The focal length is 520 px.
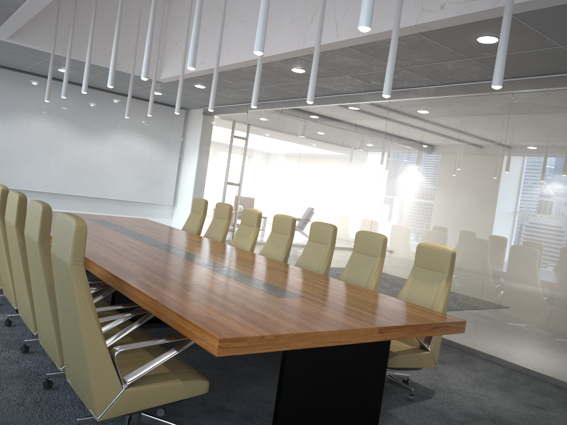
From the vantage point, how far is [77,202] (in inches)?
478

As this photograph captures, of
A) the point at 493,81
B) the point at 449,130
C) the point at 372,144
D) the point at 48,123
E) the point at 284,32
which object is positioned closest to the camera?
the point at 493,81

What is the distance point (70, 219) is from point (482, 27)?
406 centimetres

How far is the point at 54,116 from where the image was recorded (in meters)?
11.4

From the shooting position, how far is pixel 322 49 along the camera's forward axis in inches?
246

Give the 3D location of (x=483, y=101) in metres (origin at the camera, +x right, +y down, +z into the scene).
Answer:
(2.61, -1.46, 6.77)

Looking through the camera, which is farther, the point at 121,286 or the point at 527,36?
the point at 527,36

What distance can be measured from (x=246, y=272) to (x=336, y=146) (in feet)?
14.7

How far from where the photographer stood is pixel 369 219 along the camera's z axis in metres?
8.15

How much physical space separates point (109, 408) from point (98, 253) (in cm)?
215

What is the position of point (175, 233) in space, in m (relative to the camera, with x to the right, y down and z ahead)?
(-1.56, 0.31, 7.47)

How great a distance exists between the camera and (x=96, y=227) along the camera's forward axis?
689cm

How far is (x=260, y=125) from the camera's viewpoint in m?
10.7

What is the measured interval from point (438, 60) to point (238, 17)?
10.3ft

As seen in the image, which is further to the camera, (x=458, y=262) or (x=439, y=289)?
(x=458, y=262)

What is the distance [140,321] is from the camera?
3.69 meters

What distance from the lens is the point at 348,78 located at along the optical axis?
764 cm

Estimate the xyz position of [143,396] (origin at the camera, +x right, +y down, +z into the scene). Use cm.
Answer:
(-83, 110, 307)

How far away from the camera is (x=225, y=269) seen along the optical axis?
4.95m

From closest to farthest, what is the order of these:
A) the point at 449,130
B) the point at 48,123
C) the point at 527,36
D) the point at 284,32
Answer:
the point at 527,36, the point at 284,32, the point at 449,130, the point at 48,123

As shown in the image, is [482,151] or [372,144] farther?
[372,144]

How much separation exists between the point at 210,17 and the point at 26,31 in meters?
2.96

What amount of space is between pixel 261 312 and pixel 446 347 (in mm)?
4175
